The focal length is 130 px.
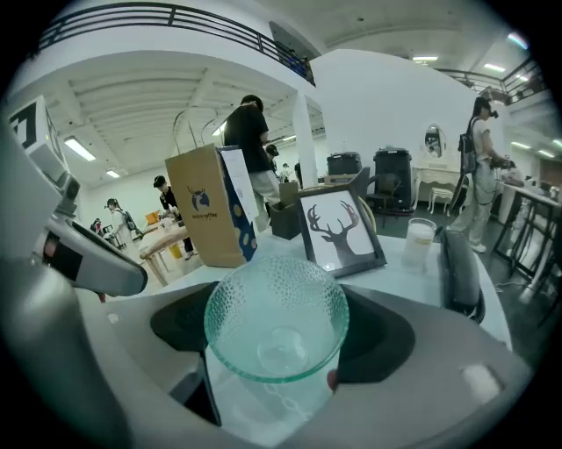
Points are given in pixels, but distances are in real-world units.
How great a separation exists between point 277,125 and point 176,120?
2.771m

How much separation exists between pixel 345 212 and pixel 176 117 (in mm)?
3517

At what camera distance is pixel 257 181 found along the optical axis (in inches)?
49.16

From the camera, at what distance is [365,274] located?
0.210 meters

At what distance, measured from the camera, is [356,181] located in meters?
0.990

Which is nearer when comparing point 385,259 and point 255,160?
point 385,259

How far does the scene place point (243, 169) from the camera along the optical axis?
281 millimetres

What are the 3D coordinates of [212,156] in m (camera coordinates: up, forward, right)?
(0.114, 0.203, -0.118)

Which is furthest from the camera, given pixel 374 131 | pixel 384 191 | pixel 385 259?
pixel 374 131

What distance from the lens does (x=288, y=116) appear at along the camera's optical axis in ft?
9.952

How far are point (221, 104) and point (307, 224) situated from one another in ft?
10.959

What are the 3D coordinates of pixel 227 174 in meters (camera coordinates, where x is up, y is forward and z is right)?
(0.089, 0.231, -0.098)

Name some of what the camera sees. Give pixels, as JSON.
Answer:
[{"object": "pale green dimpled glass cup", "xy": [277, 320]}]

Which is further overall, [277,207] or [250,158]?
[250,158]

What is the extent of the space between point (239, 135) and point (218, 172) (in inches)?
42.13

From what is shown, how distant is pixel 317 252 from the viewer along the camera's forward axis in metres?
0.242

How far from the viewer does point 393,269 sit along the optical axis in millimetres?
198

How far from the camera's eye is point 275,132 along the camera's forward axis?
4156mm
